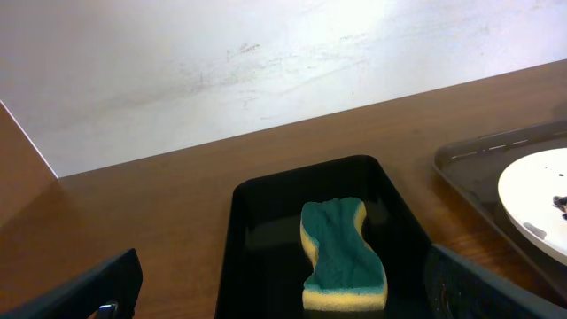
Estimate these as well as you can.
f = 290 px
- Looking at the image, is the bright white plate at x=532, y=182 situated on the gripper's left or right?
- Right.
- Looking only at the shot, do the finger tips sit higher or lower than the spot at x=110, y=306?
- Higher.
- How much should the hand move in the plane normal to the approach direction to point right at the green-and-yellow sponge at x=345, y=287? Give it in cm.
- 5.0 centimetres right; 12.1 centimetres down.
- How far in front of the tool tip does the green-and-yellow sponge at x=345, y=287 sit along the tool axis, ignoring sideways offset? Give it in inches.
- Approximately 3.6 inches.
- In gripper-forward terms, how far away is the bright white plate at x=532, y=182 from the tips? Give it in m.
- Approximately 0.201 metres.
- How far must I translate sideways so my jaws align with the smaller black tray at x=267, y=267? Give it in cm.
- 1.8 centimetres left.
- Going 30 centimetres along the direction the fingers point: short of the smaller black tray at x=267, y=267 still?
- No.
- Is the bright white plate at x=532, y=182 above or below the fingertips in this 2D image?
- Above.
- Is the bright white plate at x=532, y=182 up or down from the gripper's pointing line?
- Down.
